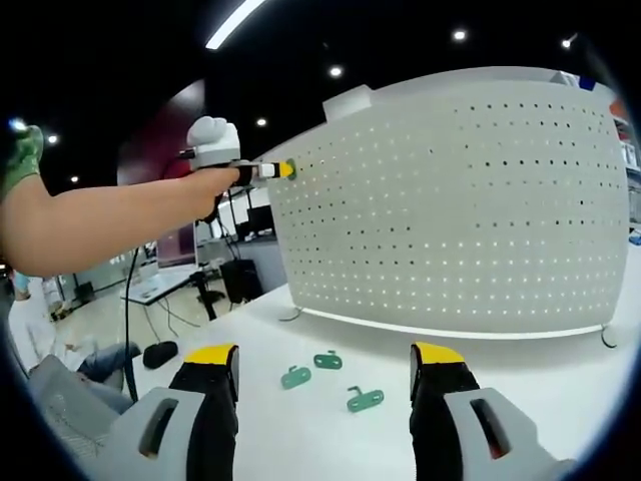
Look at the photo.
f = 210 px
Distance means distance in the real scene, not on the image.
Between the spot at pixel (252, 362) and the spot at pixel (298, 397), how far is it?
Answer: Approximately 12.6 cm
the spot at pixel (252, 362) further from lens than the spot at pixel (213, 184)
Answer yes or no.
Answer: Yes
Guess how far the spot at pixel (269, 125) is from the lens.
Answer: Approximately 343.2 cm
